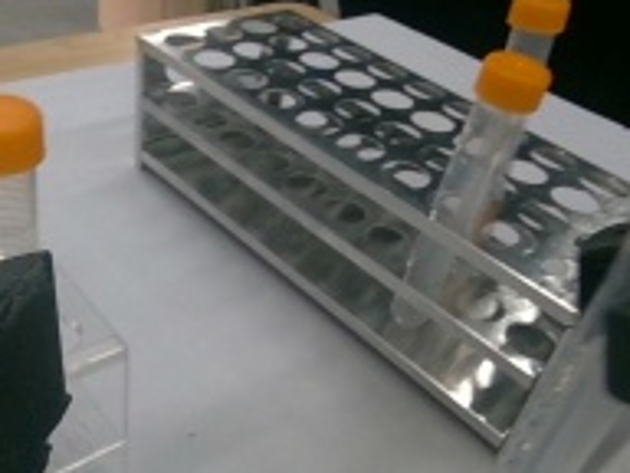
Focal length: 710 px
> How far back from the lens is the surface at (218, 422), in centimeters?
25.0
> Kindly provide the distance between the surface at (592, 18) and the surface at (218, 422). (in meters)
1.099
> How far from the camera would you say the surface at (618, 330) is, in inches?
5.2
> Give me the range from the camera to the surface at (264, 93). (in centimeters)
30.8
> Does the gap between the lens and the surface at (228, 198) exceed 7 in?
Yes
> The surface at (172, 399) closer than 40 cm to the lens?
Yes
